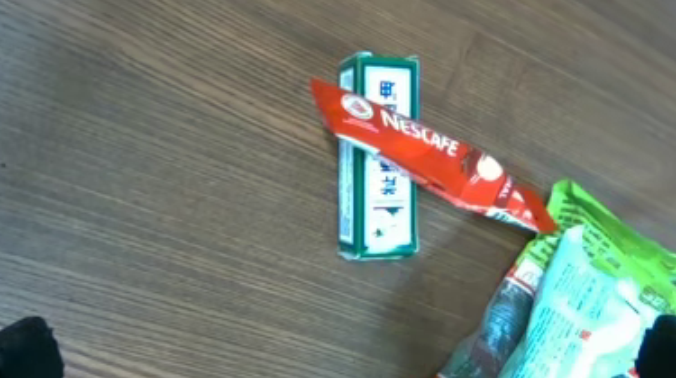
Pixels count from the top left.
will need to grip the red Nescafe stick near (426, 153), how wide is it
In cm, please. About 2.6 cm.
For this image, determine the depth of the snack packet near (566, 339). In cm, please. About 27.4 cm.
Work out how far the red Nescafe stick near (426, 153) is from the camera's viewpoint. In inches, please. About 10.9 in.
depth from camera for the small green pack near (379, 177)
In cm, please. About 27.2 cm.
